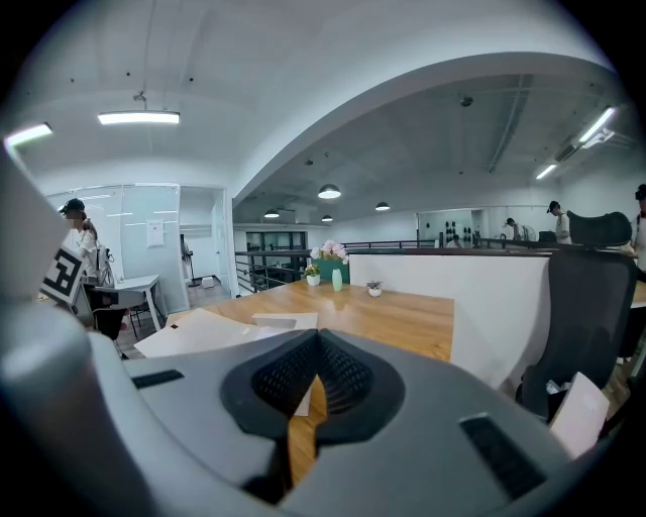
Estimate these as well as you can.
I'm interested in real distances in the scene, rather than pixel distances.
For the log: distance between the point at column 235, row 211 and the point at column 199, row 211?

1.29 m

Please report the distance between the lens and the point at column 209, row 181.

2.48 m

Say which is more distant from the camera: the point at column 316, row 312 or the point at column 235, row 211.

the point at column 235, row 211

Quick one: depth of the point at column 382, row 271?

0.82 m

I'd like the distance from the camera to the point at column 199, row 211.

4.35 m

